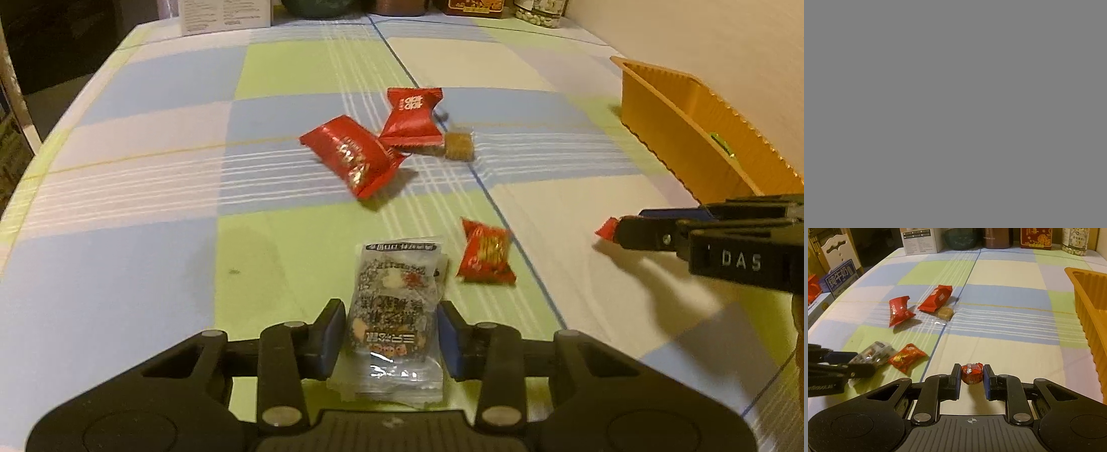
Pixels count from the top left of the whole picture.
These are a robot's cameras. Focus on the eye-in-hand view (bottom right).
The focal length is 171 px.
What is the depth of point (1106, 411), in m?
0.048
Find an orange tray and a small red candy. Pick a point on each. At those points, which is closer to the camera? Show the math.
Orange tray: at (1084, 298), depth ≈ 17.4 cm
Small red candy: at (971, 373), depth ≈ 12.7 cm
Comparison: 12.7 < 17.4
Closer to the camera: small red candy
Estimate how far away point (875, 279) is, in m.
0.437
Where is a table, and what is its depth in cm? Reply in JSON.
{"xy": [1006, 283], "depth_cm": 33.7}
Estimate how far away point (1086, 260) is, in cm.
42.0
